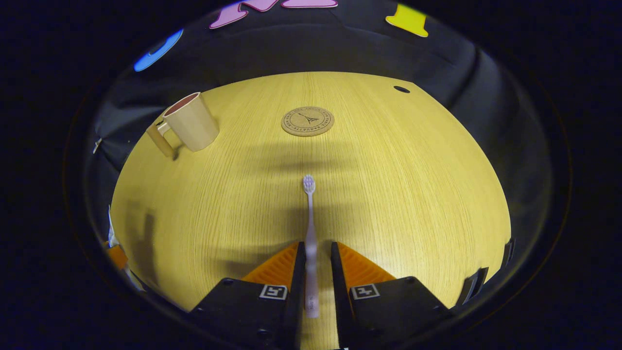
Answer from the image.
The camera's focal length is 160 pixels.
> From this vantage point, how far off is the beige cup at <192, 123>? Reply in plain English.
Looking through the camera, the beige cup at <192, 123> is about 17.9 centimetres away.
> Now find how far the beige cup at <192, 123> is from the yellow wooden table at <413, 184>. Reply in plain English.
The beige cup at <192, 123> lies at a distance from the yellow wooden table at <413, 184> of about 34.5 centimetres.
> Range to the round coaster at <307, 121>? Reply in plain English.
The depth of the round coaster at <307, 121> is 25.0 centimetres.
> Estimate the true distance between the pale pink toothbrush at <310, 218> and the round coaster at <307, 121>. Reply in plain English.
Straight-line distance, the pale pink toothbrush at <310, 218> to the round coaster at <307, 121>: 18.3 centimetres.
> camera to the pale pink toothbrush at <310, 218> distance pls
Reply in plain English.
Looking through the camera, the pale pink toothbrush at <310, 218> is about 16.0 centimetres away.
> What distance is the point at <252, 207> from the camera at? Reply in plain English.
The depth of the point at <252, 207> is 17.0 centimetres.
